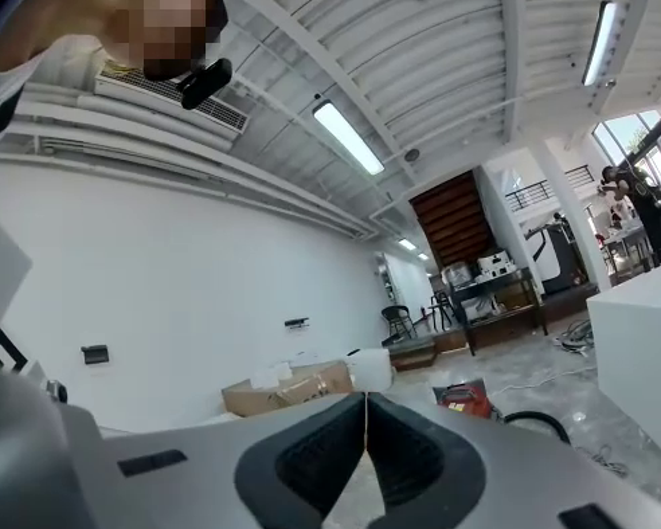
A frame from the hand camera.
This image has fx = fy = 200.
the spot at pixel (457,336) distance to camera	8ft
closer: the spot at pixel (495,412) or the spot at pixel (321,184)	The spot at pixel (495,412)
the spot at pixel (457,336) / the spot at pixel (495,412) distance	8ft
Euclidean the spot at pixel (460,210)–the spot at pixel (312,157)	10ft
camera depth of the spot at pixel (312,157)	8ft
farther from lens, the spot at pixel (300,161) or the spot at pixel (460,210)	The spot at pixel (460,210)
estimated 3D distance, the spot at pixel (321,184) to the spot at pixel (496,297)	10ft
